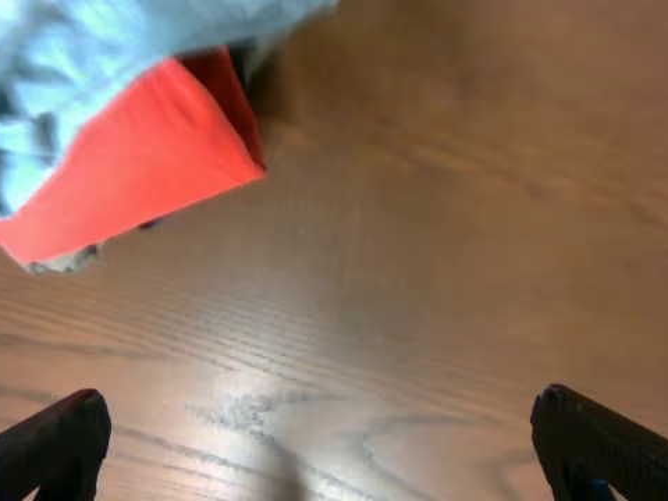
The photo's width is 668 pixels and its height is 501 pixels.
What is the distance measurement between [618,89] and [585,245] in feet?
0.40

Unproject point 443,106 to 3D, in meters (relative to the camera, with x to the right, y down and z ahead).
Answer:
(0.082, -0.109, 0.344)

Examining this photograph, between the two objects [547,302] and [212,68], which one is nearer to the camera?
[212,68]

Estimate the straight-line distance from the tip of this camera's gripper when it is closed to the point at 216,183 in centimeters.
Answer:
17.6

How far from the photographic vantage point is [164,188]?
23.7cm

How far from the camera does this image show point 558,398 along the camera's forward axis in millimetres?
88

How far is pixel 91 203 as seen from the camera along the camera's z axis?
0.767ft

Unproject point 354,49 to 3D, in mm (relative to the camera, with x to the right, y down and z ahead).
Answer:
(15, -151, 338)

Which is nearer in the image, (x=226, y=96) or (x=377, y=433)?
(x=226, y=96)

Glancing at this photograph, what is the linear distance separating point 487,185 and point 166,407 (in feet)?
0.99

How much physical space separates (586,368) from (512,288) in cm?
8.8

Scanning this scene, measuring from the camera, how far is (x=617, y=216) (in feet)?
1.17

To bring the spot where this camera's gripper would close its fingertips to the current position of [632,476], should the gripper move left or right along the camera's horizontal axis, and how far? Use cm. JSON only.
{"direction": "right", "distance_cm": 4.8}

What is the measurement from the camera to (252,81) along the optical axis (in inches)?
13.26

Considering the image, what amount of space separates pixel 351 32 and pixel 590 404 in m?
0.32

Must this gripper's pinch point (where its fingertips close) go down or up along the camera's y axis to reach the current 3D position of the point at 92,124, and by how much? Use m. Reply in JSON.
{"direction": "up", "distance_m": 0.094}

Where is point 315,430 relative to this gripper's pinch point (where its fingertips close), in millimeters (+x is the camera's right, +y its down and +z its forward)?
(-12, 108, 259)

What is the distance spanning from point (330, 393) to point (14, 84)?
0.28 m

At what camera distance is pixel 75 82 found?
19.2 cm

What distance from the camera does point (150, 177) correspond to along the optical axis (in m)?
0.23

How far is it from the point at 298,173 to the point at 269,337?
0.13m

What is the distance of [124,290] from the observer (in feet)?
1.12

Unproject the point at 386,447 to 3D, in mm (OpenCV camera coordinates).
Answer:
(41, 156, 358)

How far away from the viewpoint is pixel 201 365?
1.139 ft

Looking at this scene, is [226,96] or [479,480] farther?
[479,480]
